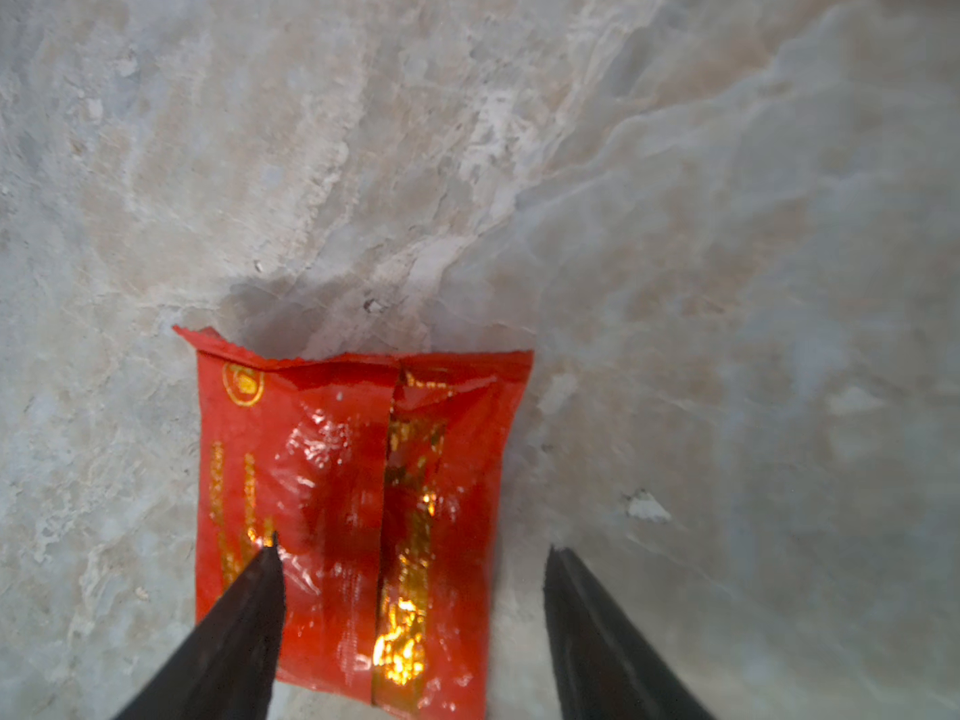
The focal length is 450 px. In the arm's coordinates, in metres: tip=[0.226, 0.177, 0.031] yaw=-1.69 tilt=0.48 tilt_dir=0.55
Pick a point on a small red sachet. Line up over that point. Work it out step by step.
Small red sachet: pixel (352, 447)
Going straight down, the gripper lands at: (414, 566)
Error right in the image ≈ -0.012 m
Error up in the image ≈ 0.025 m
Image right, in the arm's axes = (cos(yaw), sin(yaw)) = (cos(-1.69), sin(-1.69)) = (-0.119, -0.993)
Image up, in the arm's axes = (-sin(yaw), cos(yaw)) = (0.993, -0.119)
Move = error right · image right + error up · image up = -0.012 · (-0.119, -0.993) + 0.025 · (0.993, -0.119) = (0.026, 0.009) m
Goal = tip + move = (0.226, 0.177) + (0.026, 0.009) = (0.252, 0.186) m
Length of the move = √(0.026² + 0.009²) = 0.028 m
Lined up before the move (within 0.02 m)? 0.028 ≥ 0.02, so no
